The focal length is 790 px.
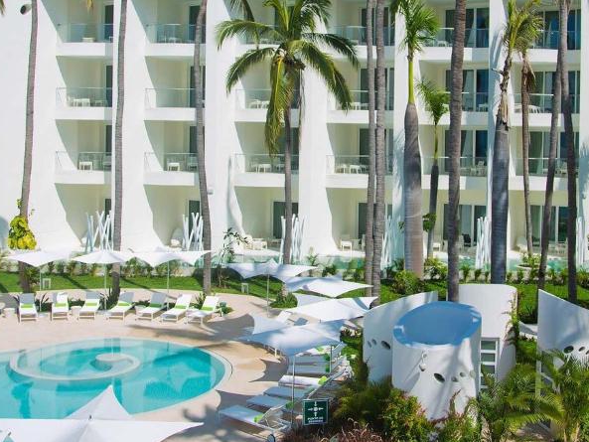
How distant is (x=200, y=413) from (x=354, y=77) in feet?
65.7

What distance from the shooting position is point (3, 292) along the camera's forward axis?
2580 cm

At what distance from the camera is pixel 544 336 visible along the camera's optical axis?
45.8 feet

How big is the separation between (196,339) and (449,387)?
911 cm

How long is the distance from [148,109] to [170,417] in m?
19.4

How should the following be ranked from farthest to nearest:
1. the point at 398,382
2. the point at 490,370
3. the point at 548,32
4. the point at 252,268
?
the point at 548,32 → the point at 252,268 → the point at 490,370 → the point at 398,382

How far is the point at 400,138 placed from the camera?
29441 mm

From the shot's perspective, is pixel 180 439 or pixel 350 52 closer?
pixel 180 439

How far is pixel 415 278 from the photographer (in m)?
23.3

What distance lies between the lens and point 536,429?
1361cm

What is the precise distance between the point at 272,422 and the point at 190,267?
15943 millimetres

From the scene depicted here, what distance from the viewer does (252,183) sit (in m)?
30.6

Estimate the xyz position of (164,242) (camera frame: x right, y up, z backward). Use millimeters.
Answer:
(-5416, -883, -33235)

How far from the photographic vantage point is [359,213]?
32.5 meters

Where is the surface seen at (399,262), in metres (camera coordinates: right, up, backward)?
(3.78, -1.48, -28.21)

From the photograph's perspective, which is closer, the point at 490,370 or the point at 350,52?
the point at 490,370

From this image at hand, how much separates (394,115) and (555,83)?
7630mm

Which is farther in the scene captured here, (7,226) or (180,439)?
(7,226)

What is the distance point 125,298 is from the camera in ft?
76.1

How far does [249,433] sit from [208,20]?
2052 cm

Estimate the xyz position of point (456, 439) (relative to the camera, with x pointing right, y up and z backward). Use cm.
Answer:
(238, -320, -1175)

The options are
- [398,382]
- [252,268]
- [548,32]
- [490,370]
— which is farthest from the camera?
[548,32]

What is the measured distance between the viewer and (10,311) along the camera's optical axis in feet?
75.7
